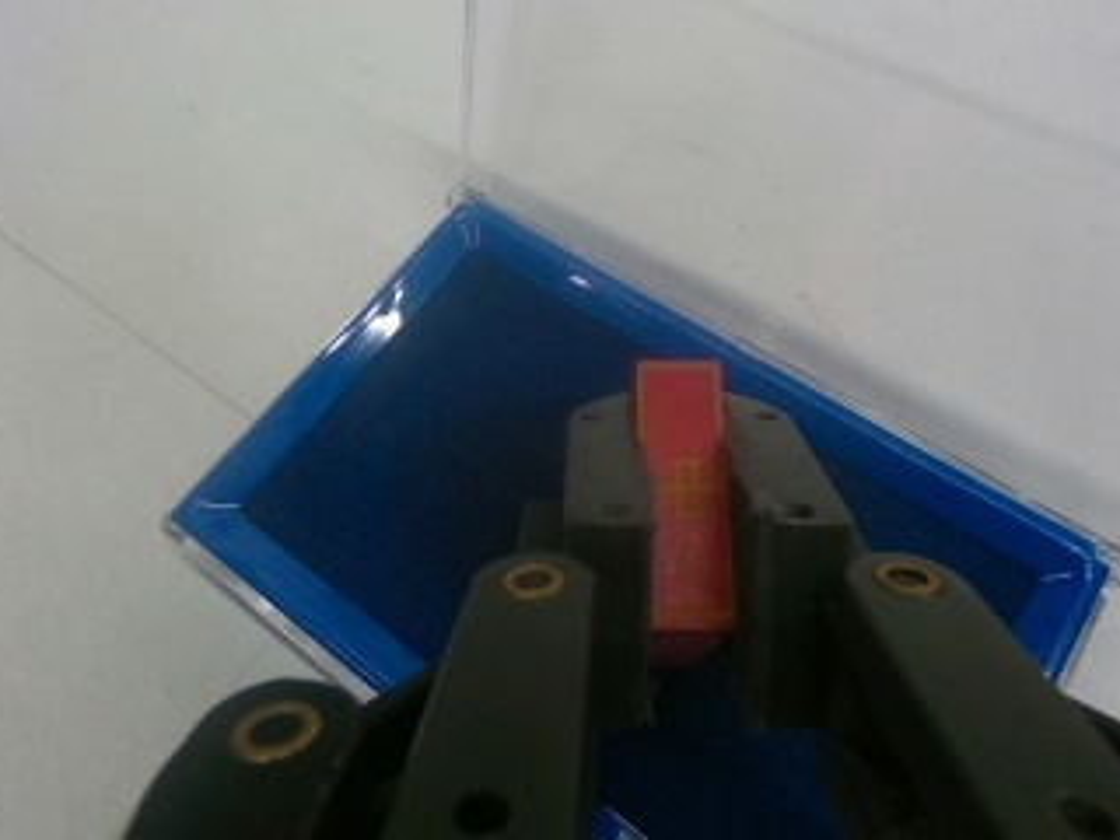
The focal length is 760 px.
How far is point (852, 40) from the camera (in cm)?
19.0
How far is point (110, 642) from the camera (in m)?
0.139
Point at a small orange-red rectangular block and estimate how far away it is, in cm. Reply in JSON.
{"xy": [680, 386], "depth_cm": 9.9}
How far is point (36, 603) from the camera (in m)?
0.143
